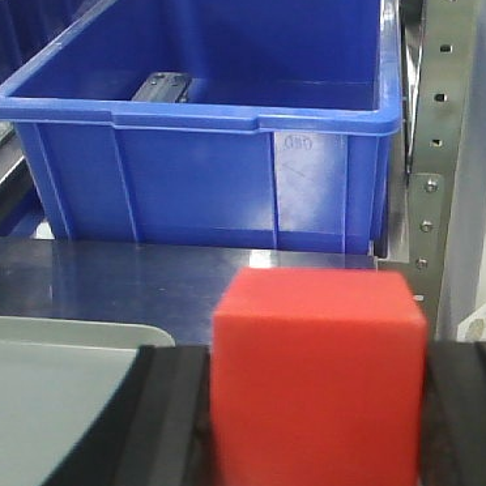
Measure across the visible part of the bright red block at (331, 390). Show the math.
Actual size ≈ 3.4 cm
Edges: (209, 385), (423, 395)
Size in pixels = √((423 - 209)² + (395 - 385)²) = 214 px
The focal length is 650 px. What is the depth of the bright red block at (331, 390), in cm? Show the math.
Depth = focal length · actual size / size in pixels = 650 · 3.4 / 214 = 10.3 cm
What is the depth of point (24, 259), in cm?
56.8
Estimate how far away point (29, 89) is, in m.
0.575
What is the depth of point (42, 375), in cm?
43.2
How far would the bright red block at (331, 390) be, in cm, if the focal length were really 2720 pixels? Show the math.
Depth = focal length · actual size / size in pixels = 2720 · 3.4 / 214 = 43.2 cm
